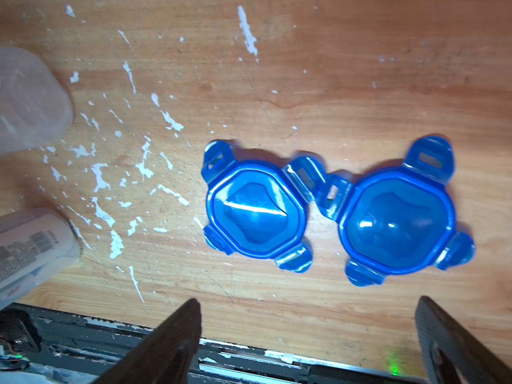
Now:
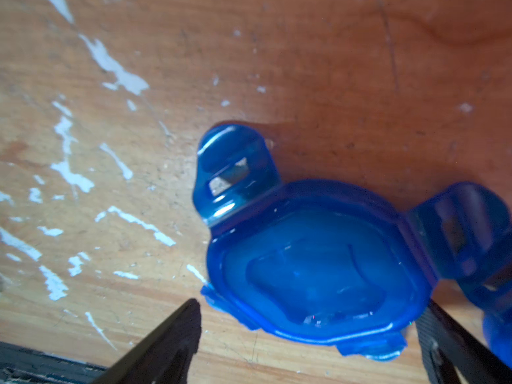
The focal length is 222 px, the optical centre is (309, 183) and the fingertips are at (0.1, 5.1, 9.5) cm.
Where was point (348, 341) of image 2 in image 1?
[279, 253]
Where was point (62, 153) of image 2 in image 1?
[142, 158]
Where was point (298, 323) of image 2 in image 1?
[251, 242]
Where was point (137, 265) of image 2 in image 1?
[167, 222]
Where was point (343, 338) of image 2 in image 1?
[276, 251]
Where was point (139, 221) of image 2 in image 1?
[172, 191]
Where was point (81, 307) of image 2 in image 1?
[128, 262]
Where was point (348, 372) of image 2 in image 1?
[288, 293]
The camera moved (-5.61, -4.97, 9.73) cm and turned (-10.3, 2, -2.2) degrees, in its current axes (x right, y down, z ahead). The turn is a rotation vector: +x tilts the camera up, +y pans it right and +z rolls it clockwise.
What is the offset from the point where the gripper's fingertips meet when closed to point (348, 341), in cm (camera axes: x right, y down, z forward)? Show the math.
In image 1: (279, 253)
Lens distortion: small
With the camera's turn undone = (279, 253) rotated by (10.3, -2, 2.2) degrees = (271, 210)
Parallax in y = 210 - 341 = -131 px
Pixels from centre = 210 - 183 = 27 px
Depth = (focal length * move down - pixels from centre * move ahead) / parallax = (222 * (-4.97) - 27 * 9.73) / (-131) = (-1103.34 - 262.71) / (-131) = -1366.05 / (-131) = 10.4 cm
Right of the camera ≈ 1.8 cm
Down from the camera ≈ 6.9 cm
From the fingertips = (right, down, depth) - fingertips = (1.8, 6.9, 10.4) - (0.1, 5.1, 9.5) = (1.7, 1.8, 0.9) cm
Between the fingers? no
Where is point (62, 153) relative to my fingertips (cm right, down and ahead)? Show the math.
In image 1: (142, 158)
Lens distortion: small
With the camera's turn undone = (142, 158) rotated by (10.3, -2, 2.2) degrees = (124, 108)
Parallax in x = 124 - 62 = 62 px
Pixels from centre = 124 - 309 = -185 px
Depth = (focal length * move right - pixels from centre * move ahead) / parallax = (222 * (-5.61) - (-185) * 9.73) / 62 = (-1245.42 - (-1800.05)) / 62 = 554.63 / 62 = 8.9 cm
Right of the camera = (x - centre x) * depth / focal length = (62 - 309) * 8.9 / 222 = -9.9 cm
Down from the camera = (y - centre y) * depth / focal length = (153 - 183) * 8.9 / 222 = -1.2 cm
From the fingertips = (right, down, depth) - fingertips = (-9.9, -1.2, 8.9) - (0.1, 5.1, 9.5) = (-10.0, -6.3, -0.6) cm
Between the fingers? no
